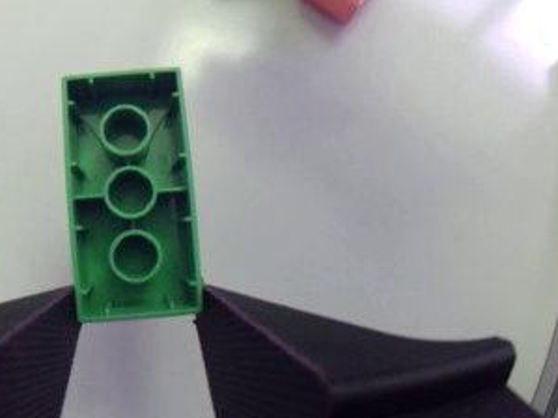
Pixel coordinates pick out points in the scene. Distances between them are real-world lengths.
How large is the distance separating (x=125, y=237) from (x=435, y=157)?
17.4 centimetres

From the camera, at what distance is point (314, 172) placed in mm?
195

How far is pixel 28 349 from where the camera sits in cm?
5.9

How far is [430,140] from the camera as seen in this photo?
0.22 metres

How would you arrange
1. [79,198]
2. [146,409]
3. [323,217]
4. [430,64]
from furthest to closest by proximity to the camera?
[430,64], [323,217], [146,409], [79,198]

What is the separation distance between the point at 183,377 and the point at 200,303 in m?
0.07

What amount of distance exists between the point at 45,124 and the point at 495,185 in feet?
0.80

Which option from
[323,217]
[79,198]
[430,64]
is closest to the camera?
[79,198]

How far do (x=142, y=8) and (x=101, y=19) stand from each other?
0.072 ft

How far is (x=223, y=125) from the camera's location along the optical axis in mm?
186

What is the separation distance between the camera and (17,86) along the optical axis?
0.532 ft

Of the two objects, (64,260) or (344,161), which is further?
(344,161)

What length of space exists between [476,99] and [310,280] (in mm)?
156

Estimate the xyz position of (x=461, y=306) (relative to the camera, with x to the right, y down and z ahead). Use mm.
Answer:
(100, 50, 206)

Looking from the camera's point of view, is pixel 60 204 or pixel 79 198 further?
pixel 60 204

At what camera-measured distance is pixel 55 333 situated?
7.6 cm

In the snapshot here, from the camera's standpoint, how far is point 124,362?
0.15 meters

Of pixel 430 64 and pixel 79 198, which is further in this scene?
pixel 430 64

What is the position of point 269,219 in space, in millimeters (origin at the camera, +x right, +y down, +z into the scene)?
(-4, 4, 184)

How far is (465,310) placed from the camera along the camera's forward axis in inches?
8.12

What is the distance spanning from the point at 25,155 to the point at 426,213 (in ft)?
0.63

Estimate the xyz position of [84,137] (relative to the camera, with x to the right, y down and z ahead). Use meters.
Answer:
(-0.054, -0.020, 0.109)

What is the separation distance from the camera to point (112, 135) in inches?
4.31
